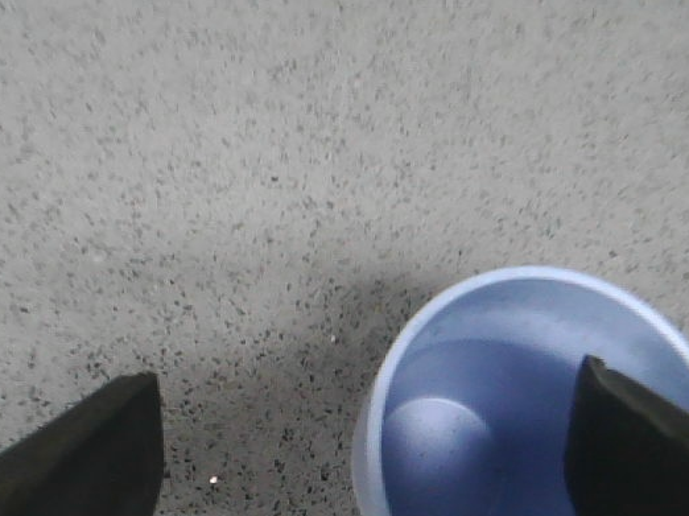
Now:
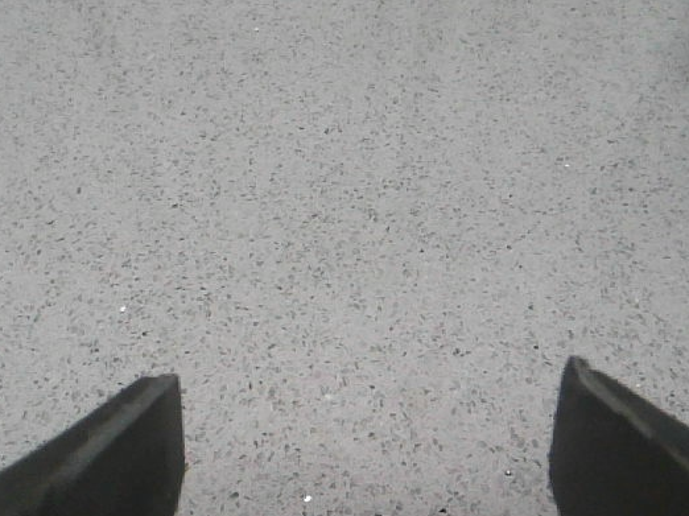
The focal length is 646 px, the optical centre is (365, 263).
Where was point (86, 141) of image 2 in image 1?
out of view
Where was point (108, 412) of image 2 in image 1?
on the gripper
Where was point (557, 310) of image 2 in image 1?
out of view
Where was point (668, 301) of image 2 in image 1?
out of view
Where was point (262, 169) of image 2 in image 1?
out of view
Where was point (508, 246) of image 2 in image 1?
out of view
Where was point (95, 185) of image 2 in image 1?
out of view
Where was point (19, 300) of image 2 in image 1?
out of view
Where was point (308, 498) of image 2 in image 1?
out of view
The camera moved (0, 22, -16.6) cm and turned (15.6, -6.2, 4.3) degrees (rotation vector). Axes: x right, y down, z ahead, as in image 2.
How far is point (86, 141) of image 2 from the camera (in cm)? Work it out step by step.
Same point in image 1: out of view, so can't triangulate
Depth by eye ~ 33.8 cm
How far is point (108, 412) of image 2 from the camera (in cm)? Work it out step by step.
Same point in image 1: it moves with the camera, so can't triangulate
Depth by eye ~ 9.4 cm
